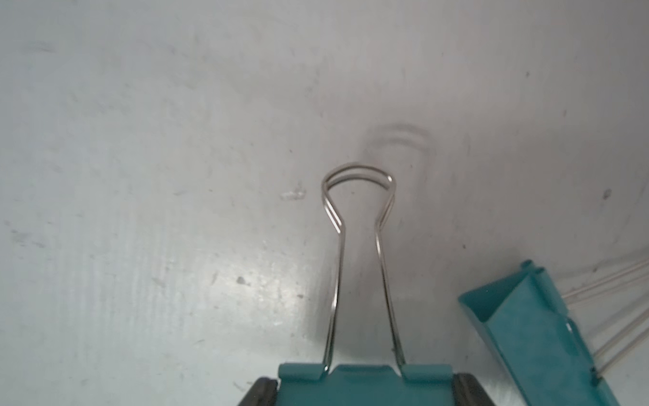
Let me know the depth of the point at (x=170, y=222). 4.3 inches
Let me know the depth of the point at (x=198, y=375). 4.7 inches
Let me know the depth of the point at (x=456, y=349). 4.2 inches
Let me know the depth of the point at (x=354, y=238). 4.1 inches
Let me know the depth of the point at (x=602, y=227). 3.7 inches
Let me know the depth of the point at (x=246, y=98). 3.9 inches
